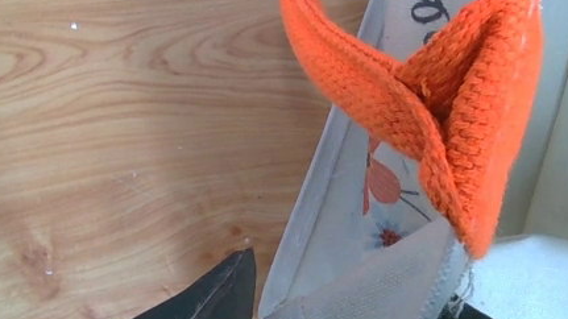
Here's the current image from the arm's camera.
[request] In this wrist-cam shot, is the handle at <427, 95> on the left or the right side of the fingers?
[reply] Right
[request] Along the viewing direction, how far away is the handle at <427, 95>? A rough figure will do.
[reply] 0.09m
